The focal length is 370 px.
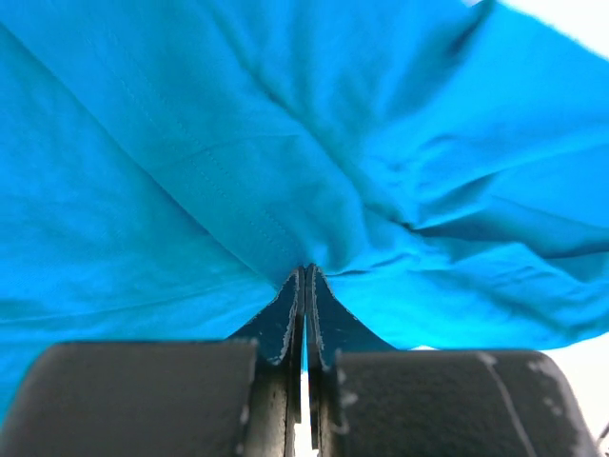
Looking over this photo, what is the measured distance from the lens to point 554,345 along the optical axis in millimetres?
292

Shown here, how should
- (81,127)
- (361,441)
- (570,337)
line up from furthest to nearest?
(570,337), (81,127), (361,441)

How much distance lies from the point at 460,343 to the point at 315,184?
162 millimetres

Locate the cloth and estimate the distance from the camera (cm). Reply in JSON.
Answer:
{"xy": [309, 224], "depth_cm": 16.4}

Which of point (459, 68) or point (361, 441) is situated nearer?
point (361, 441)

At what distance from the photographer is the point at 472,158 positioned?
0.183 metres

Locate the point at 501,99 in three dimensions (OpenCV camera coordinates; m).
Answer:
(0.096, -0.065, 0.186)

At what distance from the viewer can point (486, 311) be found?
24.2cm

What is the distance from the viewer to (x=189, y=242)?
0.155m

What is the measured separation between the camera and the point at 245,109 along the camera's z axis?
0.452ft

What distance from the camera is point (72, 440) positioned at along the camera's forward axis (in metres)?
0.029

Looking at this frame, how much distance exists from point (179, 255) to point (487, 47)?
15.7 centimetres

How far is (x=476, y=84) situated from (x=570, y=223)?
0.501ft

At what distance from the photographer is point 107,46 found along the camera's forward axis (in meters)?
0.116

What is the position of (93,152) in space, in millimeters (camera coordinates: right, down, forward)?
(-74, -27, 127)

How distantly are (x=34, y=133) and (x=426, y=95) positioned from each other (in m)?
0.143

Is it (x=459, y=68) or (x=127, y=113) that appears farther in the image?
(x=459, y=68)

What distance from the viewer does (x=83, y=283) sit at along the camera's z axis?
141 millimetres
